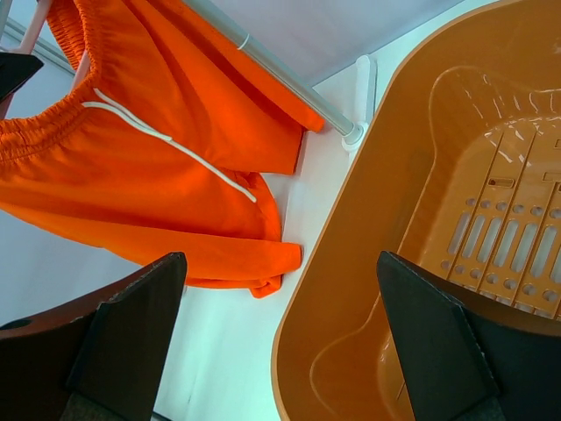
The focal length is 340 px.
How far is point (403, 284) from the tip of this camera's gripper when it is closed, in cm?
5.2

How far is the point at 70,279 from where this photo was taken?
2.616 feet

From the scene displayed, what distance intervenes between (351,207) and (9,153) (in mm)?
372

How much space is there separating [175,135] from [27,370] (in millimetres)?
484

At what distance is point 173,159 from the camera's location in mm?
506

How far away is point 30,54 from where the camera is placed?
0.401m

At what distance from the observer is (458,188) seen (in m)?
0.396

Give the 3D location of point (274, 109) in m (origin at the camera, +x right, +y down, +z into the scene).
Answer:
(-0.017, -0.190, 0.619)

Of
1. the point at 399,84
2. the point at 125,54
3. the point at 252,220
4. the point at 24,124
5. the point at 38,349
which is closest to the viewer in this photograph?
the point at 38,349

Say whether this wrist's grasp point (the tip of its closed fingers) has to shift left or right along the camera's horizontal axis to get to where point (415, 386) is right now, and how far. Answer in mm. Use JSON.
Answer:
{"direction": "right", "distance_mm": 45}

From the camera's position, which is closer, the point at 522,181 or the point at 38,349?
the point at 38,349

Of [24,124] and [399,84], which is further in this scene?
[24,124]

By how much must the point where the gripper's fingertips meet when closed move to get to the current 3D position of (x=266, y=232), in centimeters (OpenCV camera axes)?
(-2.9, 1.3, 44.4)

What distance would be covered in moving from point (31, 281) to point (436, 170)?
835mm

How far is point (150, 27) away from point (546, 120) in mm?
504

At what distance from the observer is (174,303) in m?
0.137

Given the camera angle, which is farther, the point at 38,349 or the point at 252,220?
the point at 252,220

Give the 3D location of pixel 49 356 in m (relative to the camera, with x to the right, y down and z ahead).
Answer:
(-0.045, 0.027, 0.064)

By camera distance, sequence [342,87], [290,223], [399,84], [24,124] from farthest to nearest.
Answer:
1. [342,87]
2. [290,223]
3. [24,124]
4. [399,84]

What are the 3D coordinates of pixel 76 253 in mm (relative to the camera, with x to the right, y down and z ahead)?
(-496, 93, 815)

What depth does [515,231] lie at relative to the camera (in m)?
0.338

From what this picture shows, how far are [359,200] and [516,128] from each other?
0.675 feet

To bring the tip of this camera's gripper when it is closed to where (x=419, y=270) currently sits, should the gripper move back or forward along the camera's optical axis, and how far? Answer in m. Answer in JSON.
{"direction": "back", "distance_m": 0.031}

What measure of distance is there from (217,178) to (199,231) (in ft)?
0.300

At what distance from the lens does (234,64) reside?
54.8 cm

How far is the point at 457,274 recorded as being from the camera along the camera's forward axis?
360 mm

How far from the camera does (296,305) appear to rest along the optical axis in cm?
30.1
